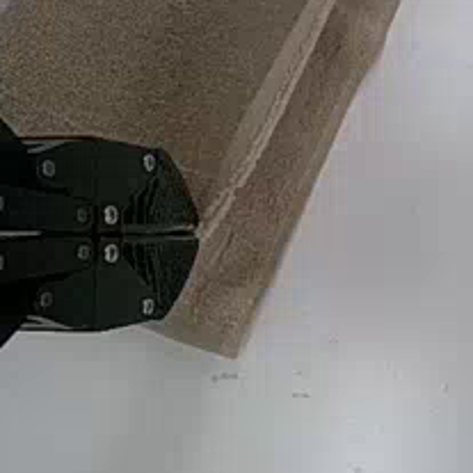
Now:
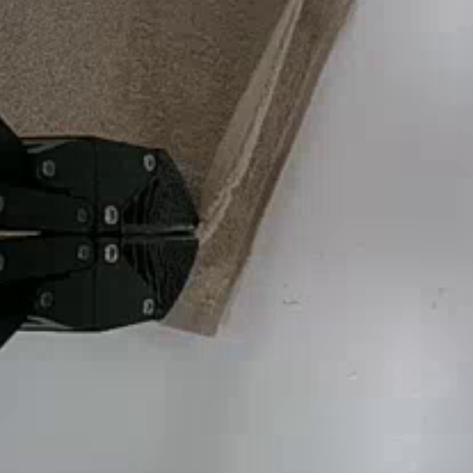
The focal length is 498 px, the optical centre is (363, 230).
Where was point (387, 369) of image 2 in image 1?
[389, 465]
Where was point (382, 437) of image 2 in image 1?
out of view
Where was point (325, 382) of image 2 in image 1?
out of view
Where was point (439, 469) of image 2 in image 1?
out of view
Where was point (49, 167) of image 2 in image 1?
on the gripper
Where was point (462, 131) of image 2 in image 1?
out of view
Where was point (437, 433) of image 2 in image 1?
out of view
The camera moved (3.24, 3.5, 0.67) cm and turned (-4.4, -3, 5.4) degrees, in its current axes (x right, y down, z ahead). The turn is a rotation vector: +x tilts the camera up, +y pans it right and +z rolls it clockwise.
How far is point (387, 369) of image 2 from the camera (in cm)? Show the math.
Match in image 1: (389, 465)
Lens distortion: small
Corrected for the turn = (389, 465) rotated by (4.4, 3, -5.4) degrees = (434, 416)
Shift in x = 434 - 387 = 47 px
Pixels from centre = 434 - 363 = 71 px
Depth = (focal length * move right - pixels from centre * move ahead) / shift = (498 * 3.24 - 71 * 0.67) / 47 = (1613.52 - 47.57) / 47 = 1565.95 / 47 = 33.3 cm
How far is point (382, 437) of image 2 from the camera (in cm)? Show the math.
Match in image 1: out of view, so can't triangulate
Depth by eye: about 32.6 cm
